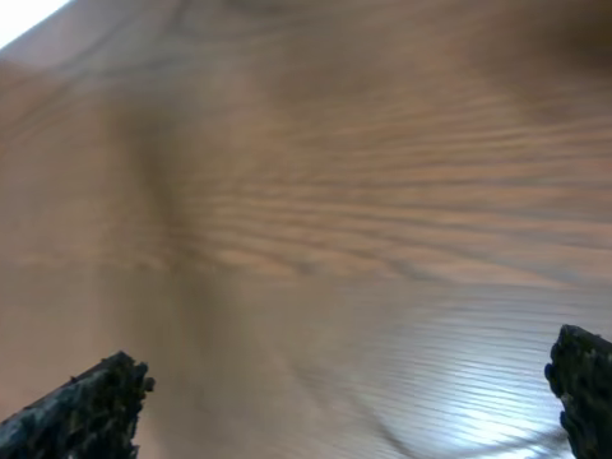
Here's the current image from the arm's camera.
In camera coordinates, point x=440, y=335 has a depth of 25.6 centimeters.
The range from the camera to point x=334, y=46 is 30.9 centimeters.
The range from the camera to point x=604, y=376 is 7.2 centimeters.
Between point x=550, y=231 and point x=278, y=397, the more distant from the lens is point x=278, y=397.
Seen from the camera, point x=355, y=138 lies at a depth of 29.6 centimeters.
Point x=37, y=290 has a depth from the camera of 60.2 centimeters.
